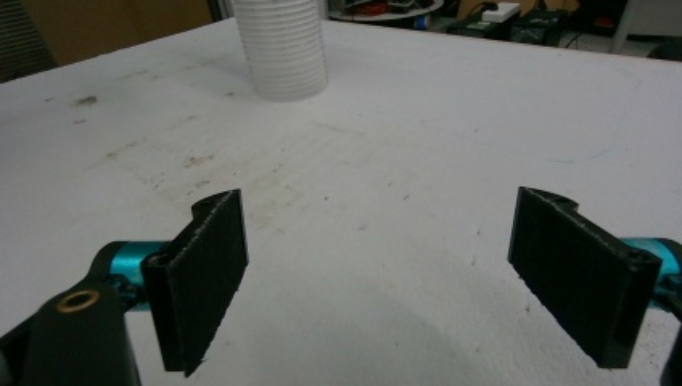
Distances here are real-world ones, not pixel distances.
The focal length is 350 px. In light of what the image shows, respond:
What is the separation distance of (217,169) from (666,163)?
0.266 meters

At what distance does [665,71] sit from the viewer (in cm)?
28.5

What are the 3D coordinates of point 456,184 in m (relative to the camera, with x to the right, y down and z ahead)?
(0.065, -0.005, 0.197)

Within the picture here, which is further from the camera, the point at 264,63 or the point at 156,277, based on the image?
the point at 264,63

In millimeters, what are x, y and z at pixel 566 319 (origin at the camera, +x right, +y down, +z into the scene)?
(49, 27, 75)

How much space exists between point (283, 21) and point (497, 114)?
0.581ft

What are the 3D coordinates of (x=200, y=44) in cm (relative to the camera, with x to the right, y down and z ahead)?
(-19.5, -20.6, 48.3)

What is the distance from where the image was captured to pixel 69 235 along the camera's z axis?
19.4 cm

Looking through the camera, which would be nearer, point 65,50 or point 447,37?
point 447,37

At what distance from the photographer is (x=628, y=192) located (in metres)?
0.179

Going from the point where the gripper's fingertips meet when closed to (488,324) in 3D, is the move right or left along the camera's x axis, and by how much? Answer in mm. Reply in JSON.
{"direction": "right", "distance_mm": 47}

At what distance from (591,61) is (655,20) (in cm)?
156.1

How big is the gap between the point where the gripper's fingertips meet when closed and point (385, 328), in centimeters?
5.1

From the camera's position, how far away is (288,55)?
0.938 ft

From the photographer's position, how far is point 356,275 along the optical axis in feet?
0.507

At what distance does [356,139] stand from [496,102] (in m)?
0.118

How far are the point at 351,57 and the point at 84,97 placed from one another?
28.4 centimetres

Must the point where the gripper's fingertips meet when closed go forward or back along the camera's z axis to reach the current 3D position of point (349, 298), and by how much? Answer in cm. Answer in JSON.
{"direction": "forward", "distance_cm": 3.4}

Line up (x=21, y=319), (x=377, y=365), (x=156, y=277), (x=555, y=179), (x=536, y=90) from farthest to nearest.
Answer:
(x=536, y=90) > (x=555, y=179) > (x=21, y=319) > (x=377, y=365) > (x=156, y=277)

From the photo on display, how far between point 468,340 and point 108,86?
43.0 cm

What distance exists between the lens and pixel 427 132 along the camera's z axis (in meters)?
0.244

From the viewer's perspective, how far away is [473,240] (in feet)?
0.538

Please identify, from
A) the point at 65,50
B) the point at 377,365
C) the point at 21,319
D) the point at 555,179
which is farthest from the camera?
the point at 65,50

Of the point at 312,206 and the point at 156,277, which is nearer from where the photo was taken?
the point at 156,277

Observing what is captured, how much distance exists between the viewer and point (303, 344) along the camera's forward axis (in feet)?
0.434

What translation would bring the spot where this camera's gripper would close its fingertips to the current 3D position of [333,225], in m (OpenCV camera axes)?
(-0.012, 0.011, 0.068)

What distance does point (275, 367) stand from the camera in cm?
12.6
